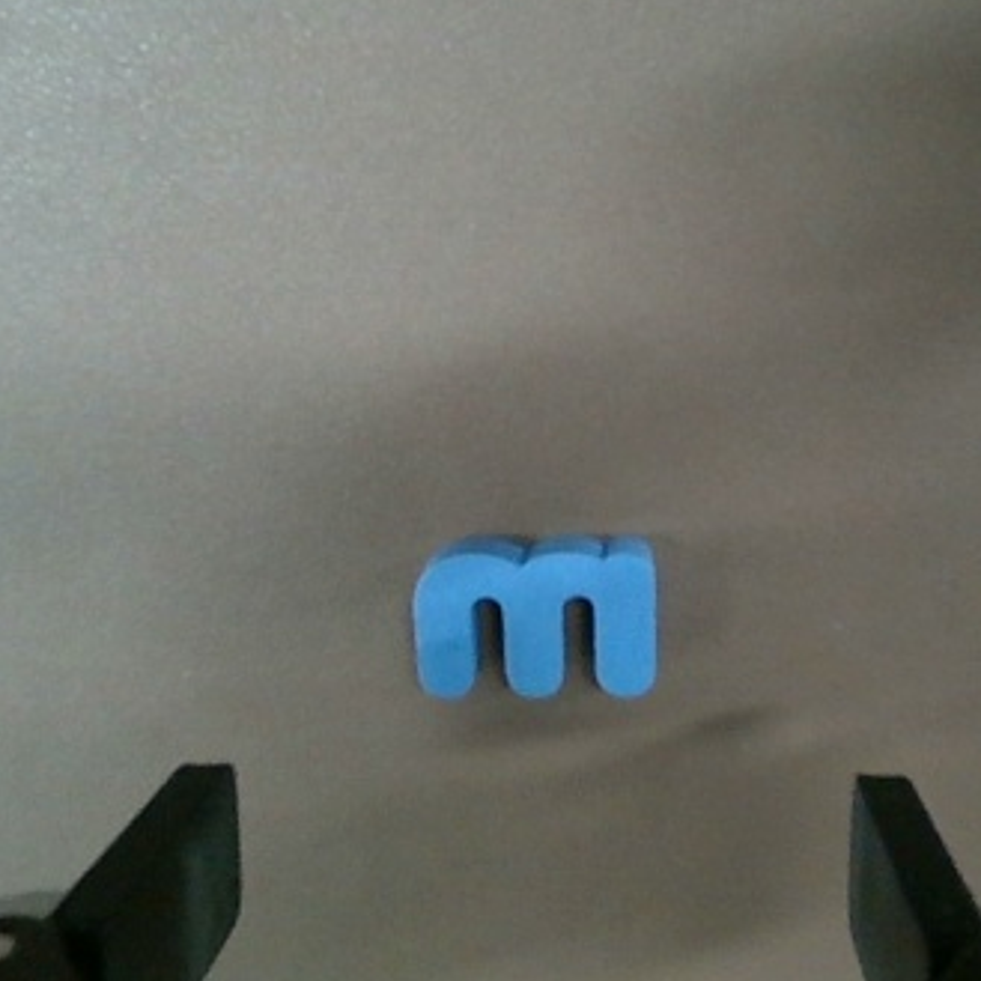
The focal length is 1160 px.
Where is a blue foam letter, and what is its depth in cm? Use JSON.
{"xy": [532, 582], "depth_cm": 17.5}
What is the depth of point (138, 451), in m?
0.176
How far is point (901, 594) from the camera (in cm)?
18.2
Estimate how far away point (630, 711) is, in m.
0.187
